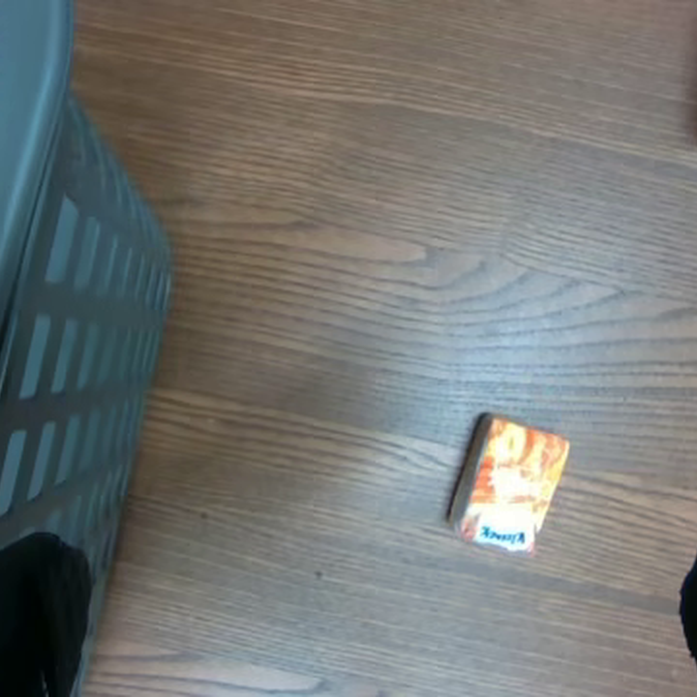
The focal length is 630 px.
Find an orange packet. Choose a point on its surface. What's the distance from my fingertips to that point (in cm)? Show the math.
Where the fingertips would meet: at (371, 573), depth ≈ 9.5 cm
Orange packet: at (515, 461), depth ≈ 37.8 cm
Forward = object depth - fingertip depth = 37.8 - 9.5 = 28.3 cm
Right of the fingertips ≈ 8.3 cm
Down from the fingertips ≈ 3.3 cm
Straight-line distance = √(forward² + right² + down²) = √(28.3² + 8.3² + 3.3²) = 29.7 cm
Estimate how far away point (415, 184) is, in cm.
40.9
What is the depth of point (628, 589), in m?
0.41
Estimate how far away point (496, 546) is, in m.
0.41
